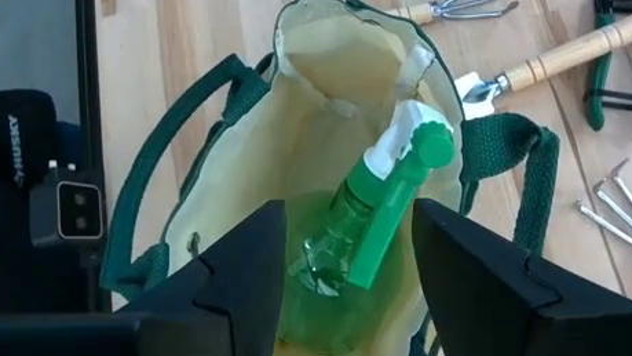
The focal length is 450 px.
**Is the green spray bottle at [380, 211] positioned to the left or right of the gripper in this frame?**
right

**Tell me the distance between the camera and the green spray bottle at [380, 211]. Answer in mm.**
approx. 184 millimeters

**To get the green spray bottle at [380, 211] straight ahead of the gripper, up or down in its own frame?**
down

